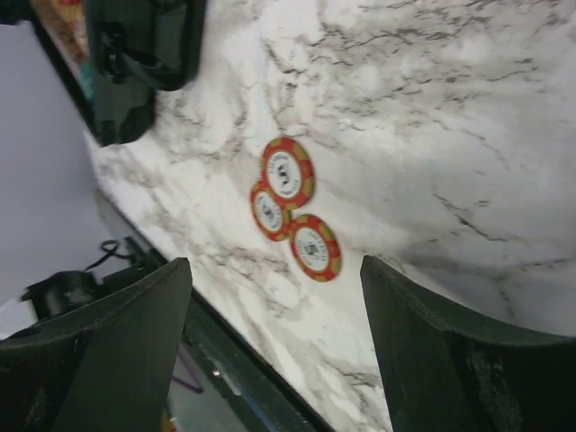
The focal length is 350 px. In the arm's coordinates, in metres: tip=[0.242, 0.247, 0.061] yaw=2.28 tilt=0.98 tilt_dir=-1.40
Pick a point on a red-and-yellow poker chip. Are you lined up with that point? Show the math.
Red-and-yellow poker chip: pixel (273, 218)
Where the gripper would land if it went straight down: (351, 233)
Error right in the image ≈ -0.060 m
Error up in the image ≈ -0.012 m, ignoring height (the point only appears above the landing spot because of the viewpoint)
Image right, in the arm's axes = (cos(yaw), sin(yaw)) = (cos(2.28), sin(2.28)) = (-0.651, 0.759)
Image up, in the arm's axes = (-sin(yaw), cos(yaw)) = (-0.759, -0.651)
Move = error right * image right + error up * image up = -0.060 * (-0.651, 0.759) + (-0.012) * (-0.759, -0.651) = (0.048, -0.038) m
New position = tip + move = (0.242, 0.247) + (0.048, -0.038) = (0.290, 0.209) m
Distance to move = sqrt(0.048^2 + (-0.038)^2) = 0.061 m
Lined up (within 0.02 m)? 0.061 >= 0.02, so no
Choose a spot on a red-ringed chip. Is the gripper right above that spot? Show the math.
Red-ringed chip: pixel (315, 247)
Where the gripper would land if it went straight down: (351, 233)
Error right in the image ≈ -0.023 m
Error up in the image ≈ -0.017 m
Image right, in the arm's axes = (cos(yaw), sin(yaw)) = (cos(2.28), sin(2.28)) = (-0.651, 0.759)
Image up, in the arm's axes = (-sin(yaw), cos(yaw)) = (-0.759, -0.651)
Move = error right * image right + error up * image up = -0.023 * (-0.651, 0.759) + (-0.017) * (-0.759, -0.651) = (0.028, -0.006) m
New position = tip + move = (0.242, 0.247) + (0.028, -0.006) = (0.270, 0.241) m
Distance to move = sqrt(0.028^2 + (-0.006)^2) = 0.029 m
Lined up (within 0.02 m)? 0.029 >= 0.02, so no
